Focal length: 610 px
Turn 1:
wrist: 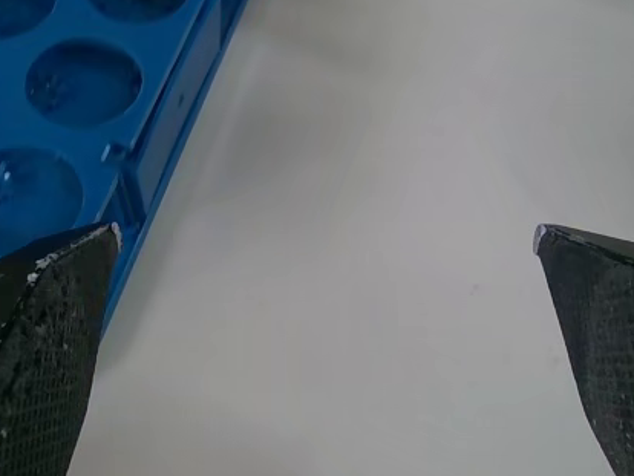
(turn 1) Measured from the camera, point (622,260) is 0.081 m away.
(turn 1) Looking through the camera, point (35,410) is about 0.067 m away.
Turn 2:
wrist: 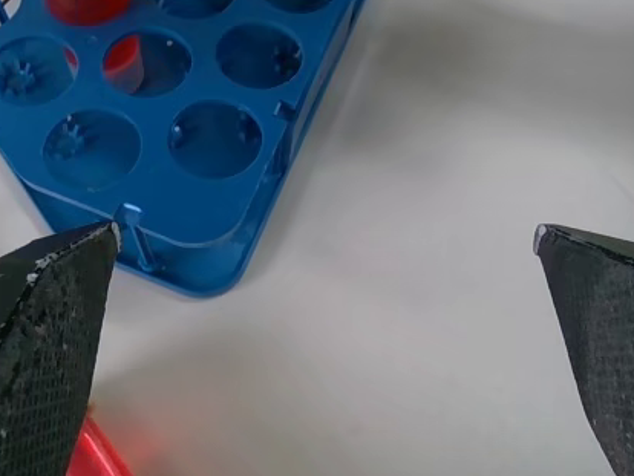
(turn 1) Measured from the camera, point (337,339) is 0.177 m away.
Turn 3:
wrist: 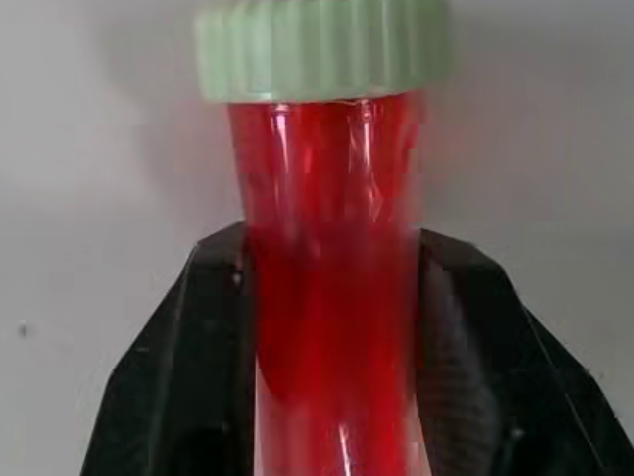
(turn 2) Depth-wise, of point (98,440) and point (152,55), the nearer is point (98,440).
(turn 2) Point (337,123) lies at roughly 0.243 m from the camera.
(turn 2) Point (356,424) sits 0.195 m from the camera.
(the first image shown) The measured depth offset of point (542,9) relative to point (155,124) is 0.094 m.
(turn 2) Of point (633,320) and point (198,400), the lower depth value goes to point (633,320).
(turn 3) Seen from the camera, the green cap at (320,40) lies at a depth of 0.071 m.
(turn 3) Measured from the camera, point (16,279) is 0.106 m away.
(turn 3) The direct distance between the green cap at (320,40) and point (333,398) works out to 0.050 m.
